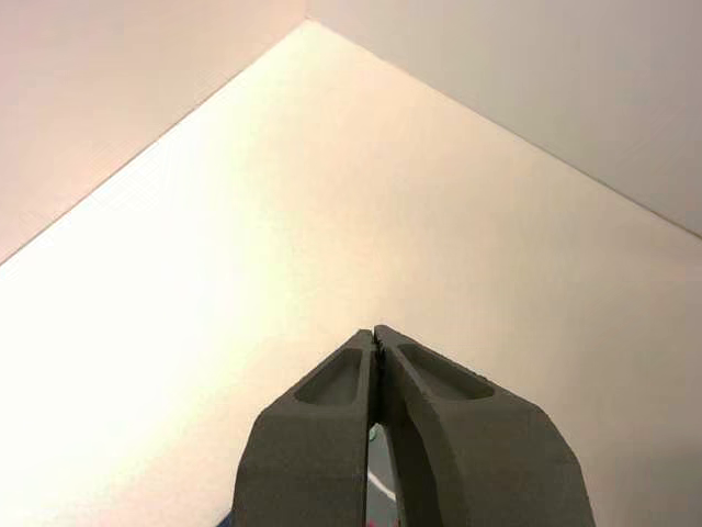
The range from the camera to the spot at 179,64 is 50 centimetres.
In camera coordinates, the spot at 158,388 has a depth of 41 centimetres.
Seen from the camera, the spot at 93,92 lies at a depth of 44 centimetres.
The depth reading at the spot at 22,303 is 44 centimetres.
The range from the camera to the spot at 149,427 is 40 centimetres.
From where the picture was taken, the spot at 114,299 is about 45 centimetres away.
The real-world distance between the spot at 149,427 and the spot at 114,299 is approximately 13 centimetres.
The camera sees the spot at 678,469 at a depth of 40 centimetres.
